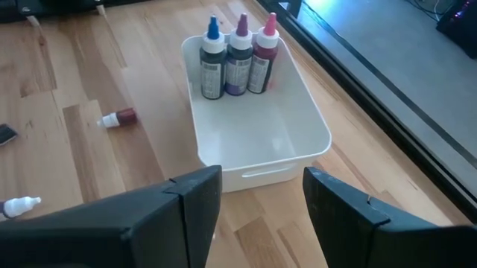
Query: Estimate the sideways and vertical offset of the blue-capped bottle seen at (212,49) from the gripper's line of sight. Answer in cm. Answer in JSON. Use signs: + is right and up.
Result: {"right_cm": -4.8, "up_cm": 4.9}
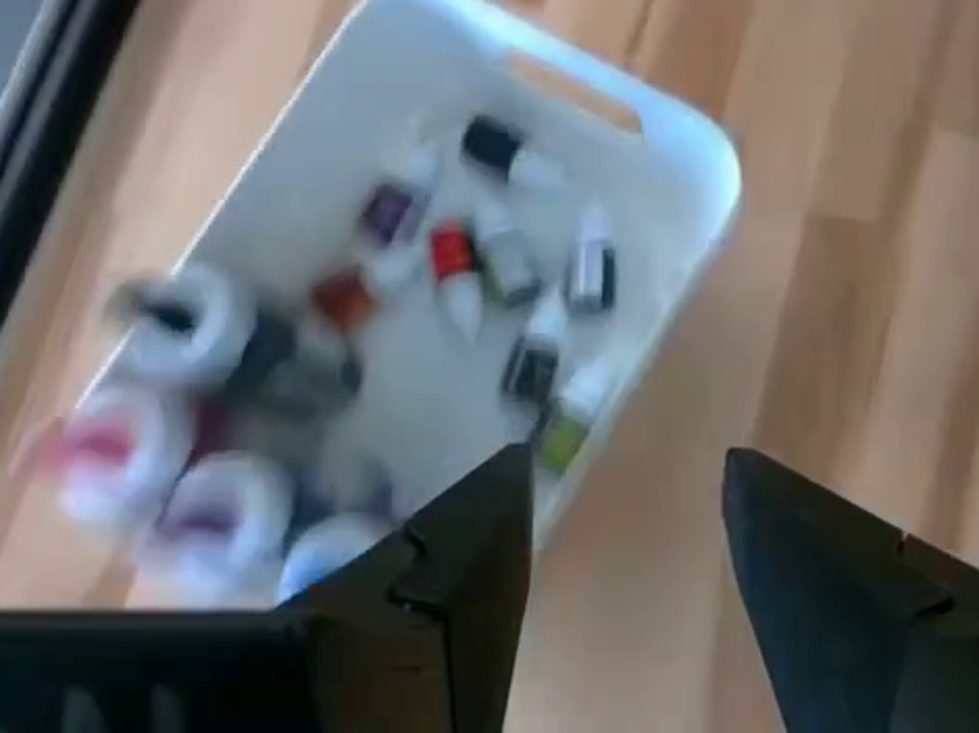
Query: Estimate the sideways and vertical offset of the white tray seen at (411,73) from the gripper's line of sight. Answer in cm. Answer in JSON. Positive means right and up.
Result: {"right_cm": -7.2, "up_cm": 7.1}
